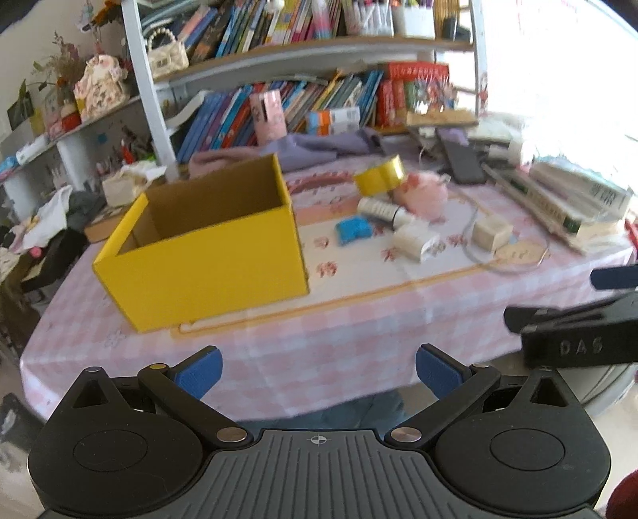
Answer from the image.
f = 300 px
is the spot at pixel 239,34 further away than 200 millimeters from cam yep
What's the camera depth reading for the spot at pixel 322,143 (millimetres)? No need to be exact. 692 millimeters
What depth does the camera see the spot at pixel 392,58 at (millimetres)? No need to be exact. 819 millimeters
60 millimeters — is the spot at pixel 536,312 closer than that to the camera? nope
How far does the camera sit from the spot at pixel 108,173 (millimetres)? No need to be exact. 803 millimeters
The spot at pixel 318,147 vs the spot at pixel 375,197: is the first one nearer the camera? nope
